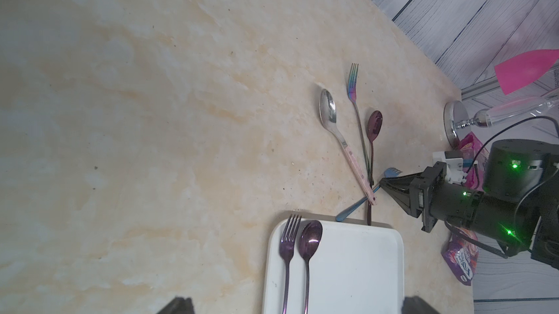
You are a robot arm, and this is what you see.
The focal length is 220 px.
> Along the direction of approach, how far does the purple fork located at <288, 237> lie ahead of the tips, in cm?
15.9 centimeters
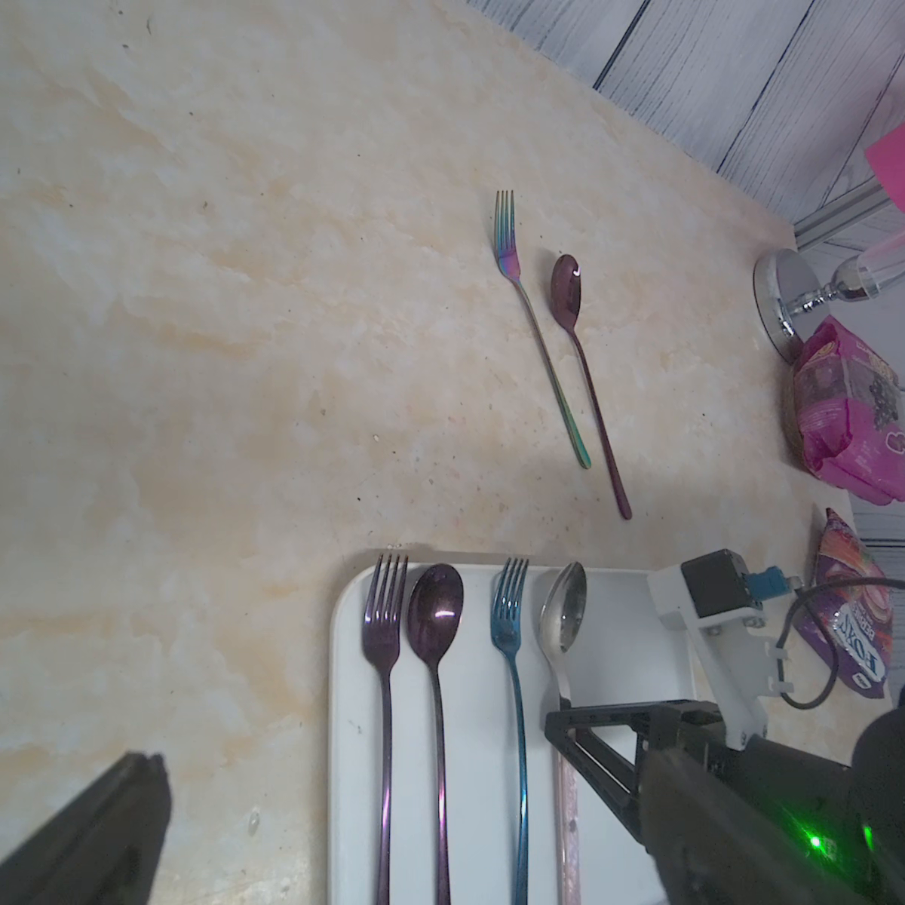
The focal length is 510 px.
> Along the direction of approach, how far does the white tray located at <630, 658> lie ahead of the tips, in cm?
20.8 centimeters
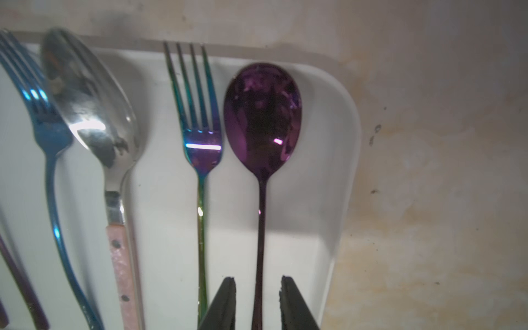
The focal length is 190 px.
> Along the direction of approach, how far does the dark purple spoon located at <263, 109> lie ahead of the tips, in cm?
3.0 centimeters
